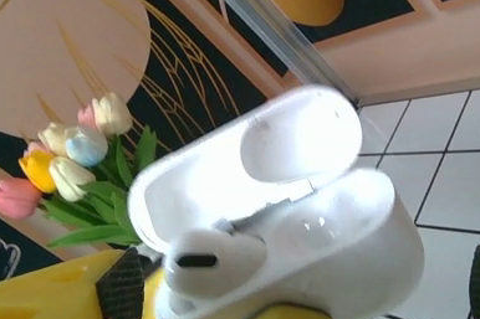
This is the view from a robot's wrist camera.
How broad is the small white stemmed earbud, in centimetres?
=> about 1.3 centimeters
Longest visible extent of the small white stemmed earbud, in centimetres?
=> about 2.0 centimeters
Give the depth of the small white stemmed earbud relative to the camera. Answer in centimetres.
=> about 10.0 centimeters
